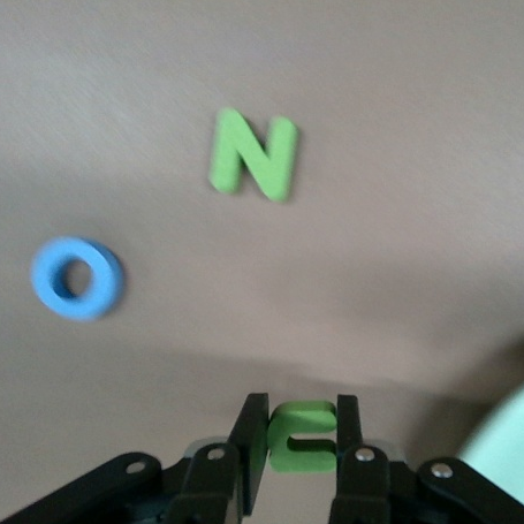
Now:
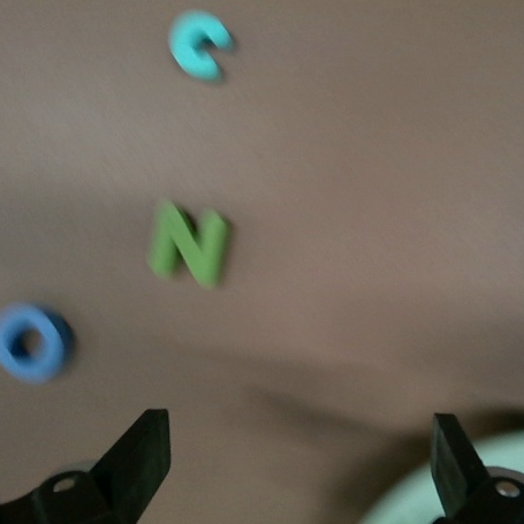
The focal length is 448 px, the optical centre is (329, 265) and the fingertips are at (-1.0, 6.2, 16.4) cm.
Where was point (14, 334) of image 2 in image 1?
[59, 271]
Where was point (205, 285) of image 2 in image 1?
[275, 196]
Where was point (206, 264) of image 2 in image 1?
[276, 174]
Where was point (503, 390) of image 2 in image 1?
out of view
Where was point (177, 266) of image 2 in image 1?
[241, 180]
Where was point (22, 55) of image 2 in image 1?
out of view
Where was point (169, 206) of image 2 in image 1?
[235, 116]
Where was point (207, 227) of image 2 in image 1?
[277, 135]
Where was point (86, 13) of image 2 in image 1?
out of view
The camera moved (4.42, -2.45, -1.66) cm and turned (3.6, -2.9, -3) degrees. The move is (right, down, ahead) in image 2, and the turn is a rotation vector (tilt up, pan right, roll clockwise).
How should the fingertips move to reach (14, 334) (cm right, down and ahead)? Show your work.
In image 1: (59, 271)
Lens distortion: small
Without the rotation = (59, 271) rotated by (-3.6, 2.9, 3) degrees = (88, 285)
Parallax in x = 88 - 14 = 74 px
Pixels from centre = 88 - 329 = -241 px
Depth = (focal length · move right - pixels from centre · move ahead) / parallax = (448 · 4.42 - (-241) · (-1.66)) / 74 = (1980.16 - 400.06) / 74 = 1580.1 / 74 = 21.4 cm
Right of the camera ≈ -15.3 cm
Down from the camera ≈ 3.4 cm
Offset = (right, down, depth) - fingertips = (-15.3, 3.4, 21.4) - (-1.0, 6.2, 16.4) = (-14.3, -2.8, 5.0) cm
Between the fingers? no
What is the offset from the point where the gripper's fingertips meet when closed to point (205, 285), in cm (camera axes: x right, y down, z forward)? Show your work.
In image 1: (275, 196)
Lens distortion: small
Without the rotation = (275, 196) rotated by (-3.6, 2.9, 3) degrees = (301, 223)
Parallax in x = 301 - 205 = 96 px
Pixels from centre = 301 - 329 = -28 px
Depth = (focal length · move right - pixels from centre · move ahead) / parallax = (448 · 4.42 - (-28) · (-1.66)) / 96 = (1980.16 - 46.48) / 96 = 1933.68 / 96 = 20.1 cm
Right of the camera = (x - centre x) · depth / focal length = (205 - 329) · 20.1 / 448 = -5.6 cm
Down from the camera = (y - centre y) · depth / focal length = (285 - 265) · 20.1 / 448 = 0.9 cm
Offset = (right, down, depth) - fingertips = (-5.6, 0.9, 20.1) - (-1.0, 6.2, 16.4) = (-4.6, -5.3, 3.7) cm
Between the fingers? no
